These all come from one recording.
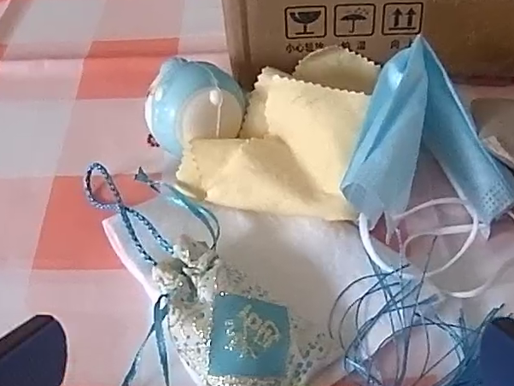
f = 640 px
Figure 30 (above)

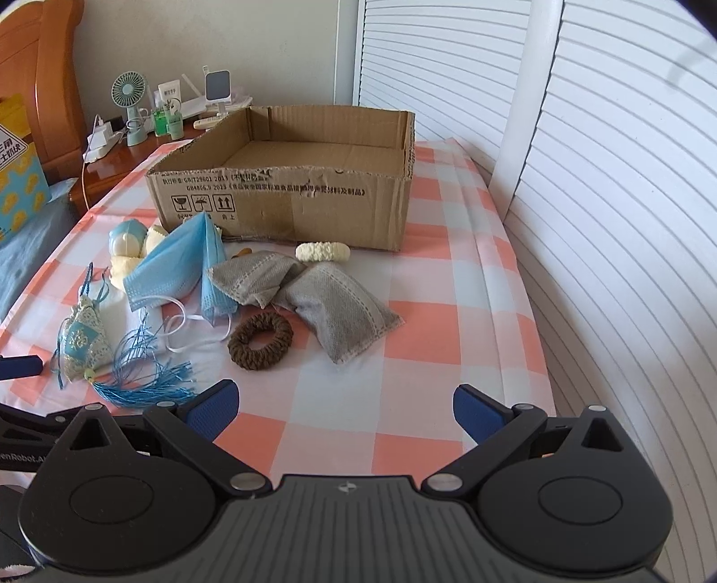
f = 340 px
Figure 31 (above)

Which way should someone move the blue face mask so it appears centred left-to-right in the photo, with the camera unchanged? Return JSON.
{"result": "right"}
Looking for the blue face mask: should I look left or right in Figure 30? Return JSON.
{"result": "right"}
